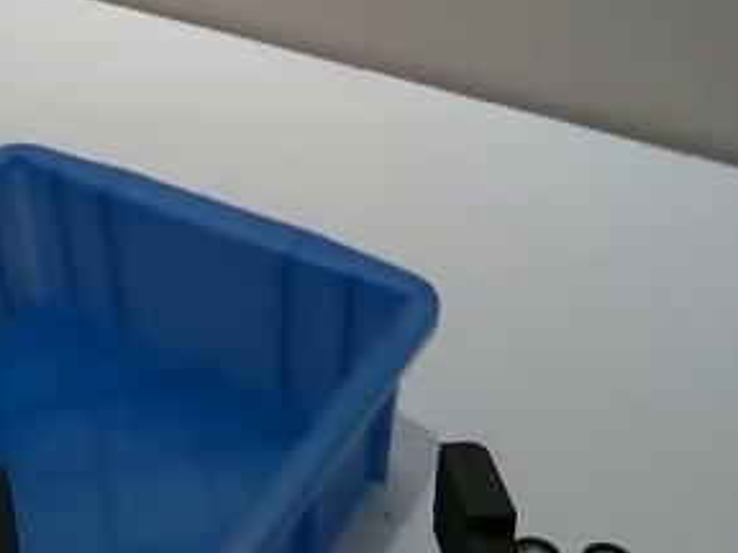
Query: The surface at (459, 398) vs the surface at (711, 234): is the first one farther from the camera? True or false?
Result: false
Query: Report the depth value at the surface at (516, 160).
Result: about 49.0 cm
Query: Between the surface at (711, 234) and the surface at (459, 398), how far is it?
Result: about 14.8 cm
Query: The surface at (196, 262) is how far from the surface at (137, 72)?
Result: about 24.0 cm
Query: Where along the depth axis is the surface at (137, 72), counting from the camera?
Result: about 54.3 cm
